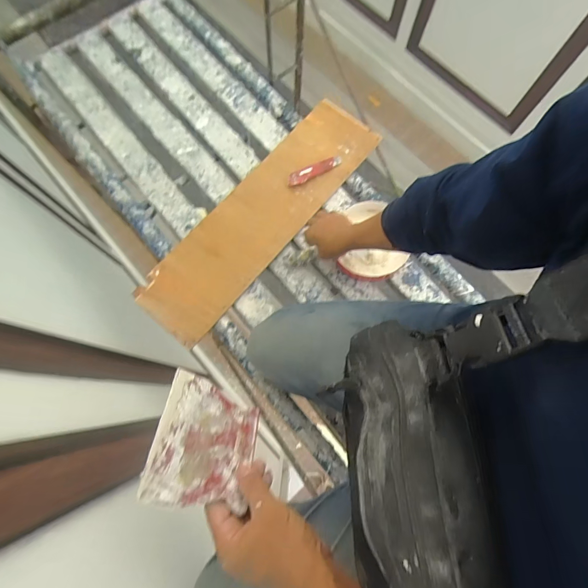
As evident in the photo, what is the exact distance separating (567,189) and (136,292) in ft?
2.478

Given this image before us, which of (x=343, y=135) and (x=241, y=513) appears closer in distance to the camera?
(x=241, y=513)

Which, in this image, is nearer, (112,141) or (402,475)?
(402,475)

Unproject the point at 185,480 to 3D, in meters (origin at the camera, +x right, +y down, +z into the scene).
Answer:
(-0.100, 0.172, 0.332)

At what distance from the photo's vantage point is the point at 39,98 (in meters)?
0.921

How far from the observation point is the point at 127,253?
2.313 meters

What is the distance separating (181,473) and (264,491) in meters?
0.080

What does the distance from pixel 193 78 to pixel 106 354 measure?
0.746 meters

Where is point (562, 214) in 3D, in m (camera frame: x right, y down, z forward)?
(0.176, -0.052, 0.235)

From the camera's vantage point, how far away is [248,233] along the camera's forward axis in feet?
2.710

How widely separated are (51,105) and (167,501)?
3.351 feet

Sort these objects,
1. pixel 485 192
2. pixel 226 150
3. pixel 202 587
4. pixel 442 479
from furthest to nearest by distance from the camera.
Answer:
1. pixel 226 150
2. pixel 202 587
3. pixel 485 192
4. pixel 442 479

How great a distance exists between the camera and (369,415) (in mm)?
267

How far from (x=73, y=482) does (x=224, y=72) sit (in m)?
0.977

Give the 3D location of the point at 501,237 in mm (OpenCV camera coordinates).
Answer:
(172, -47, 297)

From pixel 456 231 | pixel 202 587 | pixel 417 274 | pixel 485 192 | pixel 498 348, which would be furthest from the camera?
pixel 417 274

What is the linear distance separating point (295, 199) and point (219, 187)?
7.37 inches

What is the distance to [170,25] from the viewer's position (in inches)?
38.76

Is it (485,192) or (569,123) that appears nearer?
(569,123)

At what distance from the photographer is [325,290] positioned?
2.634ft

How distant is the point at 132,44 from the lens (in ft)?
3.219

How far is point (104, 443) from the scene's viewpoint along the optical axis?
555 millimetres

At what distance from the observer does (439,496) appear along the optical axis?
0.219 m
